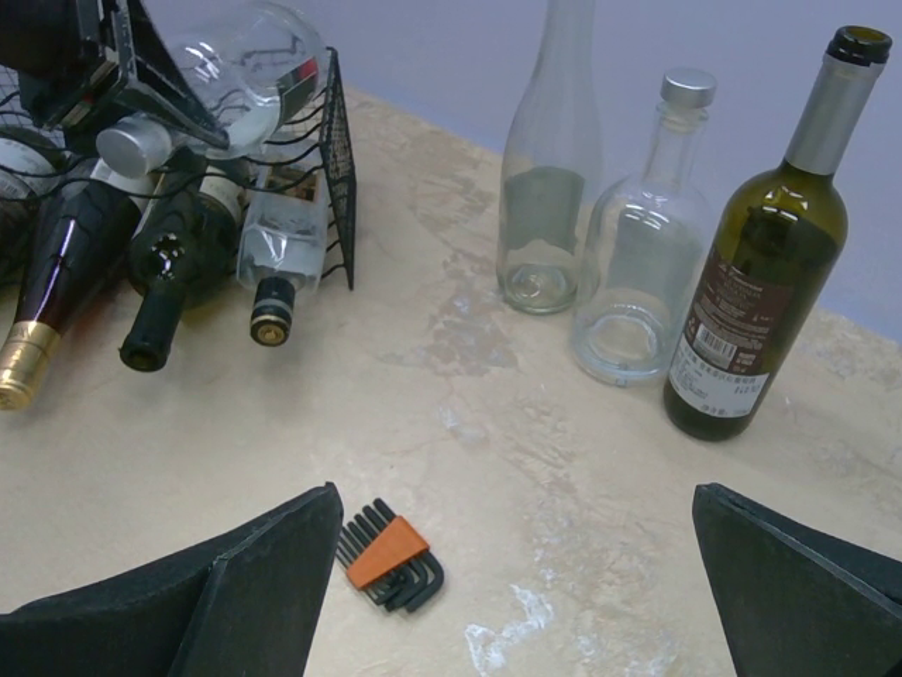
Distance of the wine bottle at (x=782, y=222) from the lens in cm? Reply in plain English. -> The picture puts the wine bottle at (x=782, y=222) at a depth of 34.7 cm.
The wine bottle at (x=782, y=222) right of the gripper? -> yes
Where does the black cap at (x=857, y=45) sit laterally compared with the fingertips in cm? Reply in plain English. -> Taken left-right from the claw, the black cap at (x=857, y=45) is located 16.5 cm to the right.
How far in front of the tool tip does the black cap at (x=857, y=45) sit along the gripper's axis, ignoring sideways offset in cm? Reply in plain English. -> Ignoring sideways offset, the black cap at (x=857, y=45) is ahead of the fingertips along the gripper's axis by 22.7 cm.
